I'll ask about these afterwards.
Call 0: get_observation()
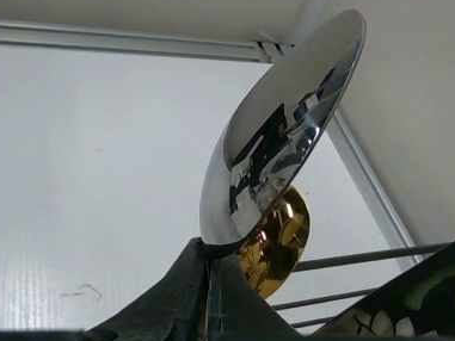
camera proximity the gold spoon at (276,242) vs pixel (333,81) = Pixel (333,81).
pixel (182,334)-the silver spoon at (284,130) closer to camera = Pixel (182,334).
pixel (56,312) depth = 0.347 m.
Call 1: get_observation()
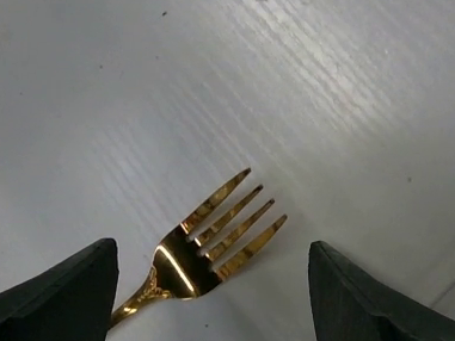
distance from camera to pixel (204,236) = 0.171 m.
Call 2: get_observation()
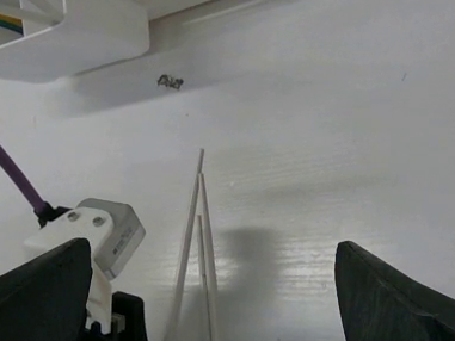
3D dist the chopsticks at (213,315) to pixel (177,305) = 0.034 m.
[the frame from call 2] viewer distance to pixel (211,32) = 0.427 m.
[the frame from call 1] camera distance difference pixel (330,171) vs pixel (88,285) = 0.039 m.
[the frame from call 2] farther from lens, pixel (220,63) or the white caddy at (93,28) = Pixel (220,63).
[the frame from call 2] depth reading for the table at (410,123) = 0.329 m.
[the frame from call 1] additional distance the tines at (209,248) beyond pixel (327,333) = 0.053 m.
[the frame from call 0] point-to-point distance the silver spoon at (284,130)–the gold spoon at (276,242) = 0.082 m.
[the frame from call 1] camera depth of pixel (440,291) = 0.149 m.
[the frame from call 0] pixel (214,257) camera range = 0.124 m.
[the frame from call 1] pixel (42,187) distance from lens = 0.195 m.
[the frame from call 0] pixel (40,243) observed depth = 0.379 m.
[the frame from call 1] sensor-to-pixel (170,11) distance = 0.174 m.
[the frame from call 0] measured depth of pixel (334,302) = 0.425 m.
